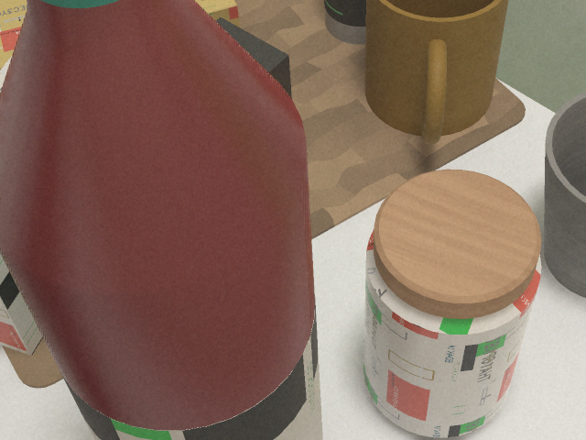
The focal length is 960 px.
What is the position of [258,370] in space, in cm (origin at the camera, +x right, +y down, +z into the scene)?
(-1.0, 4.4, 28.1)

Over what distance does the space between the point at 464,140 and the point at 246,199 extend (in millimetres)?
346

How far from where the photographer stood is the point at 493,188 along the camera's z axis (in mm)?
385

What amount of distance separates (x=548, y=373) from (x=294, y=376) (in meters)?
0.205

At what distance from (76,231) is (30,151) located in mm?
21

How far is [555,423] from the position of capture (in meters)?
0.451

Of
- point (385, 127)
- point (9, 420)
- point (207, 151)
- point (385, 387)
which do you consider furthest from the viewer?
point (385, 127)

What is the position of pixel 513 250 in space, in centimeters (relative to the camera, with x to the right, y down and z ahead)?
(8.4, 1.2, 36.6)

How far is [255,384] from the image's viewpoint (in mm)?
286

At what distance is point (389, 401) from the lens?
0.436 metres

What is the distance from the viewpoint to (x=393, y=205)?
38.2 cm

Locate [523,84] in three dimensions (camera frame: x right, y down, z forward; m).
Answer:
(0.256, -0.150, 1.066)

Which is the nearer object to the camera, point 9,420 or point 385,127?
point 9,420

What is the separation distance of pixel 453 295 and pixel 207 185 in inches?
6.21

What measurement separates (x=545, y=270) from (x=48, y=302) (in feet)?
1.062

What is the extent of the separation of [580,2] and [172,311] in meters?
0.797

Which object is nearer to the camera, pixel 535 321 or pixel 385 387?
pixel 385 387

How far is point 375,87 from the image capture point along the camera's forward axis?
555 mm

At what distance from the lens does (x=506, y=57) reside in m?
1.058

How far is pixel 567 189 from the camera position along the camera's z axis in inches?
16.89

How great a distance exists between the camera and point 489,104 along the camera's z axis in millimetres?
569

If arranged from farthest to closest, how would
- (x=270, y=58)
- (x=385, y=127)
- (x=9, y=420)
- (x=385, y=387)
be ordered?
(x=385, y=127) → (x=270, y=58) → (x=9, y=420) → (x=385, y=387)
